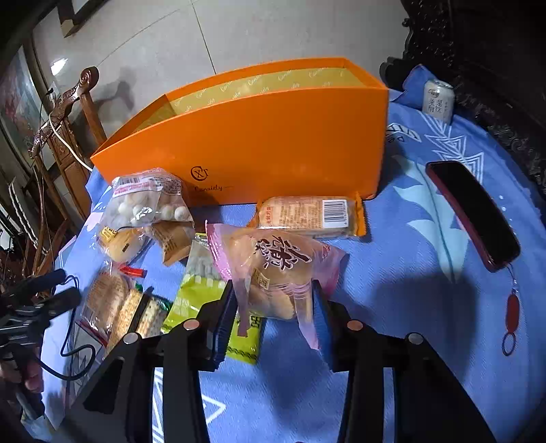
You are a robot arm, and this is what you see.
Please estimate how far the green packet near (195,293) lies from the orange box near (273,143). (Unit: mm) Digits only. 136
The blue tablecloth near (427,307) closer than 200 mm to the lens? Yep
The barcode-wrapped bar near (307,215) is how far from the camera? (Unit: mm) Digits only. 177
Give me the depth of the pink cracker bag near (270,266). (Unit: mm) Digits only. 129
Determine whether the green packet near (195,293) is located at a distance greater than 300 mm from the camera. Nope
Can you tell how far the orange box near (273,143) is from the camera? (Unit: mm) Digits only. 162
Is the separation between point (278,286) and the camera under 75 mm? Nope
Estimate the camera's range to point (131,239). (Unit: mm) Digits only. 202
